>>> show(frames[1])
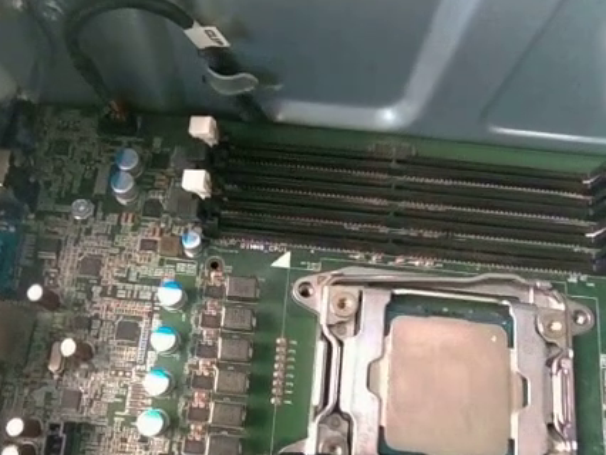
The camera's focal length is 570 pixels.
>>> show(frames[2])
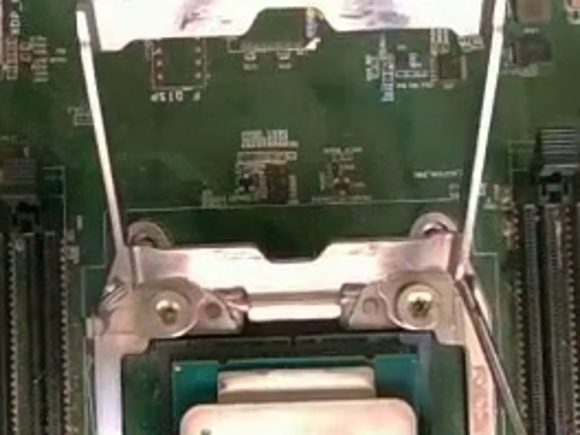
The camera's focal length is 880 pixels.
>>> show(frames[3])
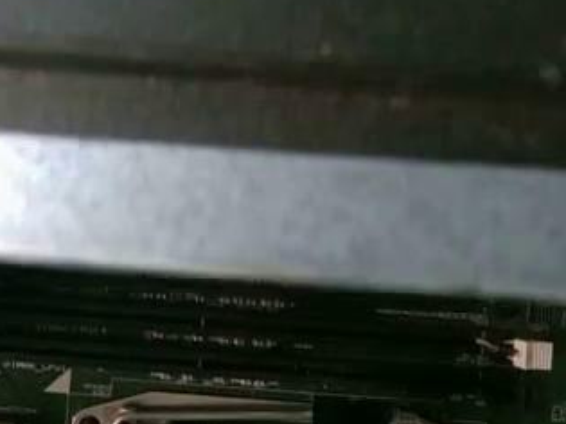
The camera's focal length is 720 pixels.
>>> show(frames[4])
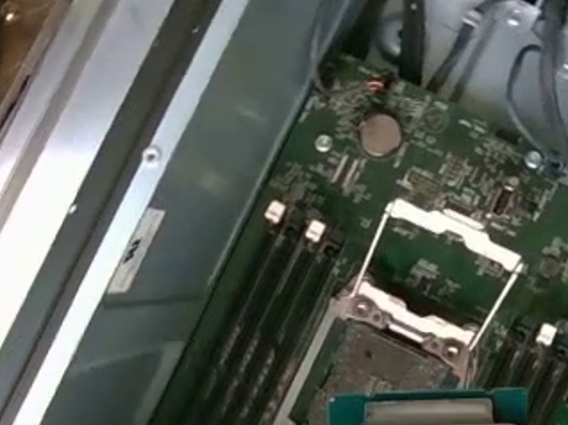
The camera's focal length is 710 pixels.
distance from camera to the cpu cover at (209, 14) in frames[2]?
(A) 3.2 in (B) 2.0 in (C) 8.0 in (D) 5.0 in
D
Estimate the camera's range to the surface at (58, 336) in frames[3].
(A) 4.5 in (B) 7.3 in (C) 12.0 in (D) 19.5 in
B
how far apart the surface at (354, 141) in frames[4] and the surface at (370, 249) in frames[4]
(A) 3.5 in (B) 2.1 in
B
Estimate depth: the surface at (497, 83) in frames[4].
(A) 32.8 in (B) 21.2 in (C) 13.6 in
C
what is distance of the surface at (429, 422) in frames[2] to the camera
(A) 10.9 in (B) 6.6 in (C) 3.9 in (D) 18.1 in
B
